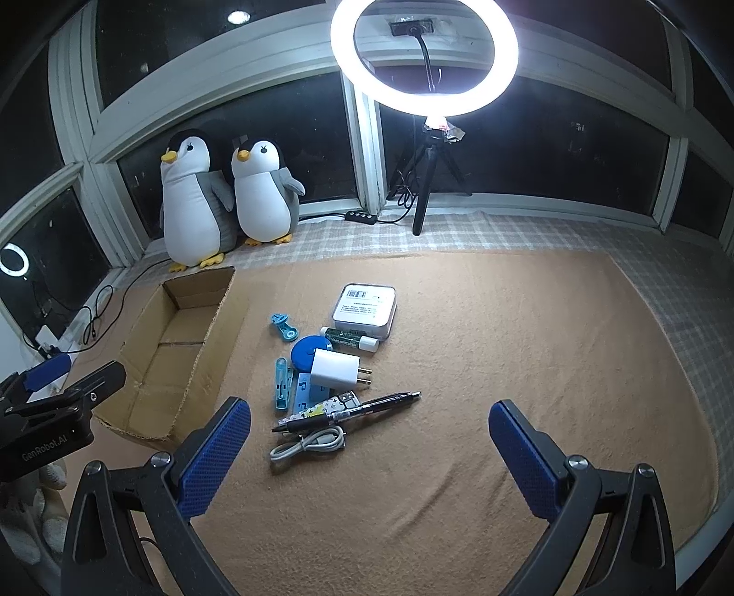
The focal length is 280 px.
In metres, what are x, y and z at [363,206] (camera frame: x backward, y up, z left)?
(-0.570, 0.237, 0.011)

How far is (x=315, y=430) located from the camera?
9.84 inches

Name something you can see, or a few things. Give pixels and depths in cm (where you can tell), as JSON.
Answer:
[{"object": "pen", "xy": [348, 412], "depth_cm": 25.1}, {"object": "tube", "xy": [350, 338], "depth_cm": 32.2}, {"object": "blue clip", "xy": [285, 327], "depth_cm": 35.9}, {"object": "ring light", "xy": [424, 50]}, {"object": "coiled cable", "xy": [307, 444]}, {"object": "charger", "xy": [337, 369], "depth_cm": 27.8}]

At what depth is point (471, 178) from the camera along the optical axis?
537 mm

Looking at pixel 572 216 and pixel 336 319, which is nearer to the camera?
pixel 336 319

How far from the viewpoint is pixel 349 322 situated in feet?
1.07

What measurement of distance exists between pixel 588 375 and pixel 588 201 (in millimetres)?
557

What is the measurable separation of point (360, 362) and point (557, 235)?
0.47m

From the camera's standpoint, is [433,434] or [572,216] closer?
[433,434]

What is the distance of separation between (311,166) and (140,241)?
22.24 inches

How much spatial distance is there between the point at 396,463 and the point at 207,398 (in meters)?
0.21

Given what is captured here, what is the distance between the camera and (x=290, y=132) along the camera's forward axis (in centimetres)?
47.5

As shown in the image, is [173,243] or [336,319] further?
[173,243]

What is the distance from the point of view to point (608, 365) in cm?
25.8

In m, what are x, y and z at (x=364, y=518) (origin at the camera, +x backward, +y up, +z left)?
(-0.199, -0.172, 0.003)

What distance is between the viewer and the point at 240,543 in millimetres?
179

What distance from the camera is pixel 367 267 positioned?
1.425ft

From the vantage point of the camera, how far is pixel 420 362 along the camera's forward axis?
0.30m
